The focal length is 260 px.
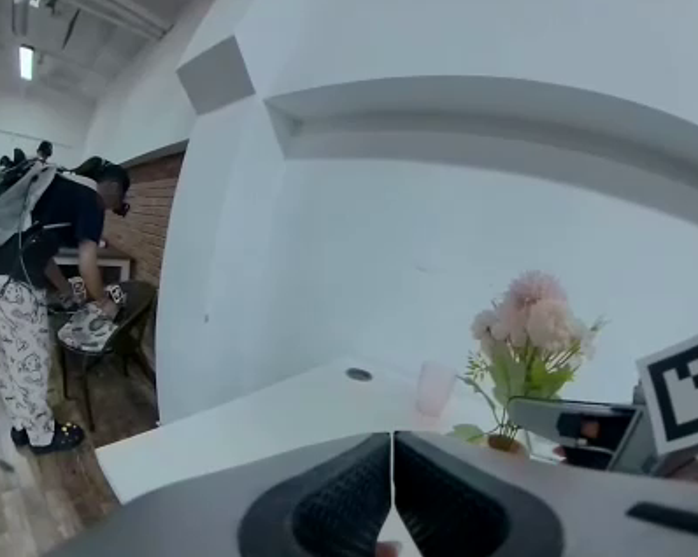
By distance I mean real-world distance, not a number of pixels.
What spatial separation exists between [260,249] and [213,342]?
351mm

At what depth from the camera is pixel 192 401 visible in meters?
0.874

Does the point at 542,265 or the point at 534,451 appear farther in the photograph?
the point at 542,265

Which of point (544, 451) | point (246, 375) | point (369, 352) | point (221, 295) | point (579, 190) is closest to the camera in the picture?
point (544, 451)

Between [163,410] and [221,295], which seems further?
[163,410]

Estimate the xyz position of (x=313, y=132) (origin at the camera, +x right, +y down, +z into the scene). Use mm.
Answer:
(-133, -507, 868)

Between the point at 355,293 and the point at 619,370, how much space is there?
717mm

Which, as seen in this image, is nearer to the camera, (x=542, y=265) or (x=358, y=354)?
(x=542, y=265)

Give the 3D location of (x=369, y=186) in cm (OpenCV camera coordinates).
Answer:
(5.5, -26.8, 74.8)

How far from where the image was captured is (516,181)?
21.49 inches

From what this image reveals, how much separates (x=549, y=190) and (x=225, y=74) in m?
1.038

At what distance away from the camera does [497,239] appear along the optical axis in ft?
1.861

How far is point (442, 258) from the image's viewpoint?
63.3 centimetres

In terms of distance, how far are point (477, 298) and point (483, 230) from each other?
0.168 m

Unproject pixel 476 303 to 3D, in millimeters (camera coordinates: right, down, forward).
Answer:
(305, 60, 586)

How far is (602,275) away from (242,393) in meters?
1.193

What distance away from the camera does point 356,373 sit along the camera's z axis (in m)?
0.624

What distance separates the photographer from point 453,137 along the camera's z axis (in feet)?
2.058

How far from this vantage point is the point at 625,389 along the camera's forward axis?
385 millimetres

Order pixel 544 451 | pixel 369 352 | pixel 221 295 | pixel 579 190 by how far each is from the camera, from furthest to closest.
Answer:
pixel 221 295 > pixel 369 352 > pixel 579 190 > pixel 544 451

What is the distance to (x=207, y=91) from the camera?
845mm

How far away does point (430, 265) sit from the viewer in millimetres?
648

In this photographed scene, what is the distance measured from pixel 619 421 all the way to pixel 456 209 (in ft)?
1.931
